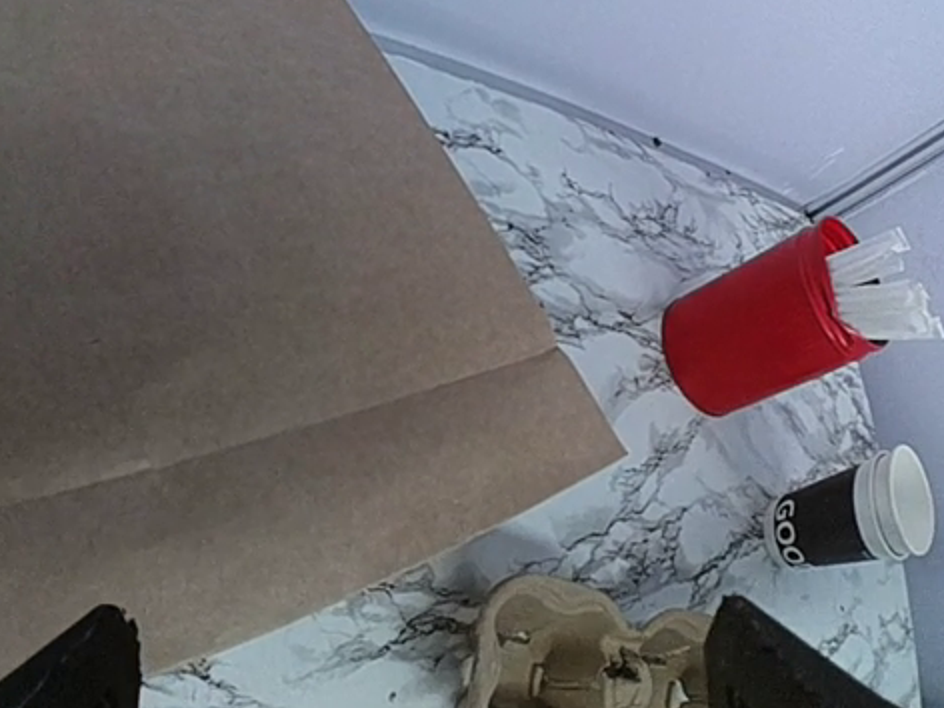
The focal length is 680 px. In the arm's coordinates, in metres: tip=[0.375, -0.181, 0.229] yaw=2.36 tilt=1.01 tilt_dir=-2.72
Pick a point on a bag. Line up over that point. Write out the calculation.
Bag: pixel (183, 285)
Where the gripper would land: (245, 632)
Error right in the picture ≈ -0.027 m
Error up in the picture ≈ 0.107 m
Picture right, in the arm's axes = (cos(yaw), sin(yaw)) = (cos(2.36), sin(2.36)) = (-0.710, 0.704)
Picture up, in the arm's axes = (-sin(yaw), cos(yaw)) = (-0.704, -0.710)
Move = error right * picture right + error up * picture up = -0.027 * (-0.710, 0.704) + 0.107 * (-0.704, -0.710) = (-0.056, -0.095) m
Goal = tip + move = (0.375, -0.181) + (-0.056, -0.095) = (0.319, -0.276) m
Distance to move = sqrt((-0.056)^2 + (-0.095)^2) = 0.110 m
Lined up before the move (within 0.02 m)? 0.110 >= 0.02, so no
